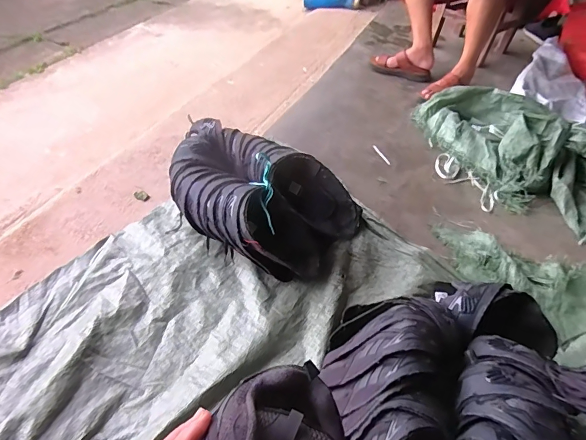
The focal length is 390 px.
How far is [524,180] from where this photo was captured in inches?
49.02

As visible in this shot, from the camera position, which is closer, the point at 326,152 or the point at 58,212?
the point at 58,212

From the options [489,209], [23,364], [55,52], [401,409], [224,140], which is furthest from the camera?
[55,52]

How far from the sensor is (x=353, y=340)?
2.536ft

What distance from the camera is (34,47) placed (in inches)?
80.34

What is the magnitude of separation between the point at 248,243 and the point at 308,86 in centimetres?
114.6

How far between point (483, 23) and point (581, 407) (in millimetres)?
1368

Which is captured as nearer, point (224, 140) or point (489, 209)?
point (224, 140)

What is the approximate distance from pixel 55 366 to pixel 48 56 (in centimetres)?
191.2

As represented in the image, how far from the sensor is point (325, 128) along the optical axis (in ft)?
4.84

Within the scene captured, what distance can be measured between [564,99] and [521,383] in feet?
4.75

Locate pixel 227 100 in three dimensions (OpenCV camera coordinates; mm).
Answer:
(-271, -488, 1583)

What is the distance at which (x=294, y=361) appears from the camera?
0.81 m

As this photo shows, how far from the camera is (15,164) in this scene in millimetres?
1256

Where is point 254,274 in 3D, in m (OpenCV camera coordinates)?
(-0.095, 0.133, 0.932)

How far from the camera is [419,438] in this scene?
68.6 cm

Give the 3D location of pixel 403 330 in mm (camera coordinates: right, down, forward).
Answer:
(202, 202, 714)

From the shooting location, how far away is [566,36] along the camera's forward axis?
1821 mm

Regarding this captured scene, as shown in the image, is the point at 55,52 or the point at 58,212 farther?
the point at 55,52

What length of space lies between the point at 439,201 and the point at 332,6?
72.43 inches

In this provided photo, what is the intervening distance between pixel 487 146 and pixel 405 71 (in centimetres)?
64.7

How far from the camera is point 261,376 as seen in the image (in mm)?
344

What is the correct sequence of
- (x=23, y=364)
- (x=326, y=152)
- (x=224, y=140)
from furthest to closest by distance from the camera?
(x=326, y=152), (x=224, y=140), (x=23, y=364)
